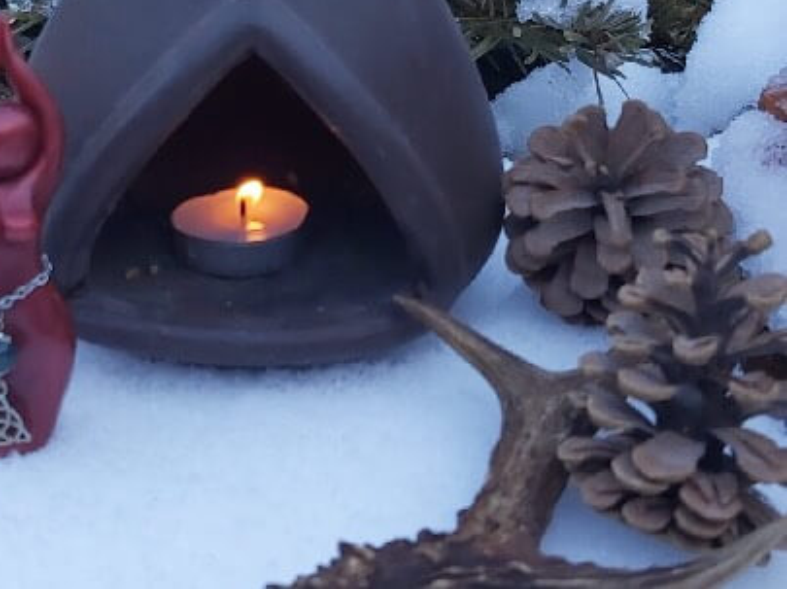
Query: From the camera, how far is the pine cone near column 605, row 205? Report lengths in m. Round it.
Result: 0.63 m
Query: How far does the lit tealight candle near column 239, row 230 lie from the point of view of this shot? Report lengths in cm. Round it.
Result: 65 cm
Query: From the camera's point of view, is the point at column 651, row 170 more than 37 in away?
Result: No
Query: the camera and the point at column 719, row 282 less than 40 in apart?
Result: Yes
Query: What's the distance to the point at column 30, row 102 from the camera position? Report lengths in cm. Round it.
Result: 58 cm
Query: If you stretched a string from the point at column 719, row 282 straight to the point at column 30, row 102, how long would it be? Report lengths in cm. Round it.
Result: 18 cm
